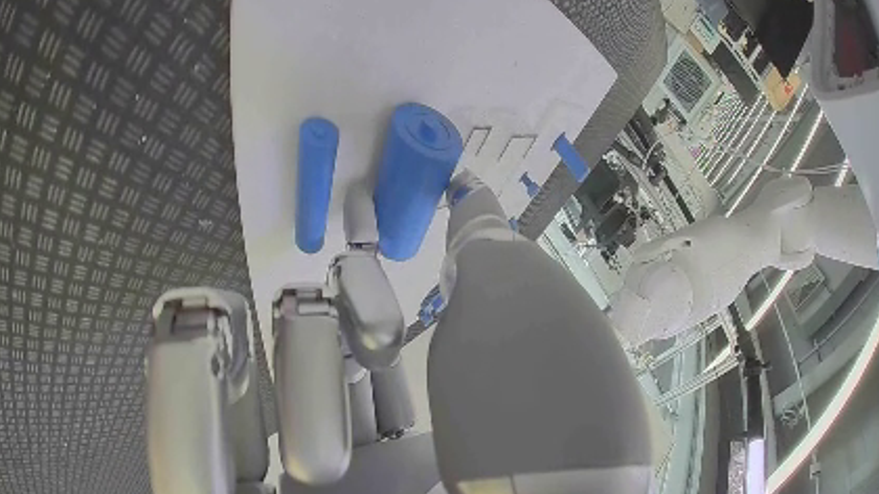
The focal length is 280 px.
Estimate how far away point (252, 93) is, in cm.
7.2
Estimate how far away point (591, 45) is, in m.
0.184
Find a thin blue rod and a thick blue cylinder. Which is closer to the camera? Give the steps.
Thin blue rod: pixel (317, 178), depth ~ 9.6 cm
Thick blue cylinder: pixel (415, 176), depth ~ 11.7 cm
Compare the depths: 9.6 < 11.7
Closer: thin blue rod
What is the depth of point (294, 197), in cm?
11.4
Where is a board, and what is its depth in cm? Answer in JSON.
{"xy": [392, 1], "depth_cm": 8.0}
